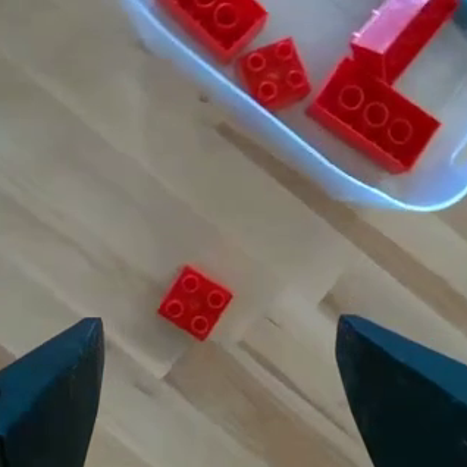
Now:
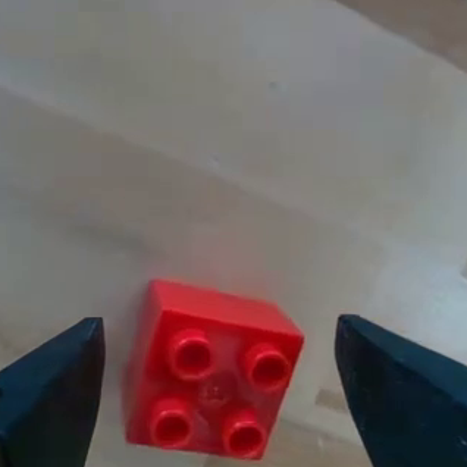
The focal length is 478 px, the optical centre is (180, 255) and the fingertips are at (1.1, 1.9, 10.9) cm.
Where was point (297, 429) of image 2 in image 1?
[223, 351]
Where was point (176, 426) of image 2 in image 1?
[176, 307]
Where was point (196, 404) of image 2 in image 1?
[186, 302]
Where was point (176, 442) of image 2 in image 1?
[174, 315]
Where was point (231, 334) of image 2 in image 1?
[209, 278]
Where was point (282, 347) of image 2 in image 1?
[224, 294]
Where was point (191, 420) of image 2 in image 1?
[183, 308]
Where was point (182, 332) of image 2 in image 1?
[190, 273]
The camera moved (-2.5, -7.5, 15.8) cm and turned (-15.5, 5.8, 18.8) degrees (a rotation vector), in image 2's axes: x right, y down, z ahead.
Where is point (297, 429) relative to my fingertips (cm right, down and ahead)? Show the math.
In image 1: (223, 351)
Lens distortion: small
Corrected for the turn = (223, 351) rotated by (15.5, -5.8, -18.8) degrees = (182, 212)
Disparity in y = 212 − 429 = -217 px
Pixels from centre = 212 − 255 = -43 px
Depth = (focal length × move down − pixels from centre × move ahead) ÷ disparity = (478 × (-7.5) − (-43) × 15.8) ÷ (-217) = (-3585 − (-679.4)) ÷ (-217) = -2905.6 ÷ (-217) = 13.4 cm
Right of the camera = (x − centre x) × depth ÷ focal length = (297 − 180) × 13.4 ÷ 478 = 3.3 cm
Down from the camera = (y − centre y) × depth ÷ focal length = (429 − 255) × 13.4 ÷ 478 = 4.9 cm
From the fingertips = (right, down, depth) − fingertips = (3.3, 4.9, 13.4) − (1.1, 1.9, 10.9) = (2.2, 3.0, 2.5) cm
Between the fingers? no
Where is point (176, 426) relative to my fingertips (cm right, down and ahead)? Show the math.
In image 1: (176, 307)
Lens distortion: small
Corrected for the turn = (176, 307) rotated by (15.5, -5.8, -18.8) degrees = (124, 185)
Disparity in y = 185 − 426 = -241 px
Pixels from centre = 185 − 255 = -70 px
Depth = (focal length × move down − pixels from centre × move ahead) ÷ disparity = (478 × (-7.5) − (-70) × 15.8) ÷ (-241) = (-3585 − (-1106)) ÷ (-241) = -2479 ÷ (-241) = 10.3 cm
Right of the camera = (x − centre x) × depth ÷ focal length = (176 − 180) × 10.3 ÷ 478 = -0.1 cm
Down from the camera = (y − centre y) × depth ÷ focal length = (426 − 255) × 10.3 ÷ 478 = 3.7 cm
From the fingertips = (right, down, depth) − fingertips = (-0.1, 3.7, 10.3) − (1.1, 1.9, 10.9) = (-1.2, 1.8, -0.6) cm
Between the fingers? maybe
